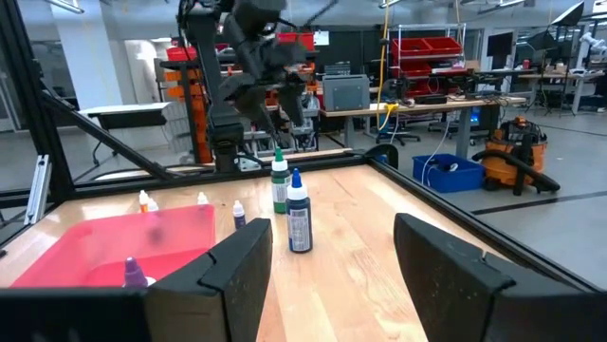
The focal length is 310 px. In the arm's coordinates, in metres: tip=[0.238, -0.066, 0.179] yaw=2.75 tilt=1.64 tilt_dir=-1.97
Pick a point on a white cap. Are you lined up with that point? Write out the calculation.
White cap: at (239, 209)
Going straight down, the gripper lands: below the picture
Offset right in the picture ≈ -0.123 m
Offset up in the picture ≈ 0.369 m
Picture right, in the arm's axes = (cos(yaw), sin(yaw)) = (cos(2.75), sin(2.75)) = (-0.924, 0.382)
Picture up, in the arm's axes = (-sin(yaw), cos(yaw)) = (-0.382, -0.924)
Move = offset right × picture right + offset up × picture up = -0.123 × (-0.924, 0.382) + 0.369 × (-0.382, -0.924) = (-0.027, -0.388) m
Target = tip + move = (0.238, -0.066) + (-0.027, -0.388) = (0.211, -0.454) m
Length of the move = √((-0.027)² + (-0.388)²) = 0.389 m
Lined up (within 0.02 m)? 0.389 ≥ 0.02, so no
